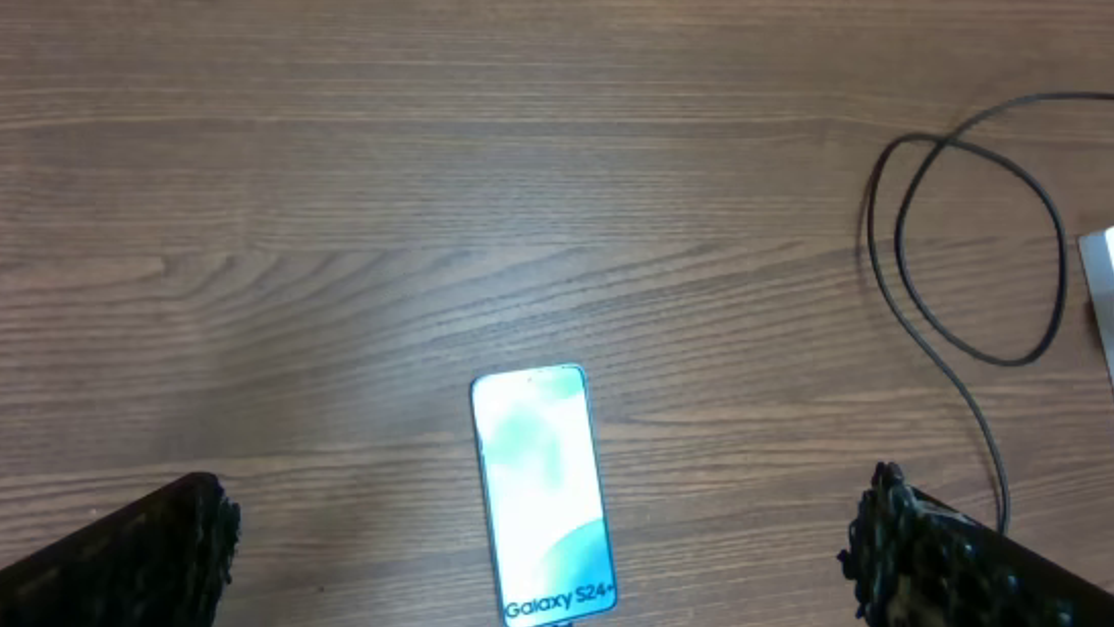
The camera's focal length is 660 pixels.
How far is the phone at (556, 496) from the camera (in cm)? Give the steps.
True size ≈ 7.2 cm
Opposite edges: (488, 506), (599, 490)
Size in the image = √((599 − 488)² + (506 − 490)²) = 112 px
Distance = focal length × true size ÷ size in the image = 660 × 7.2 ÷ 112 = 42.4 cm
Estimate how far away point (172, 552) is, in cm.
8.2
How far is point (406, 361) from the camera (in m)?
0.42
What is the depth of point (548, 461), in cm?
42.3
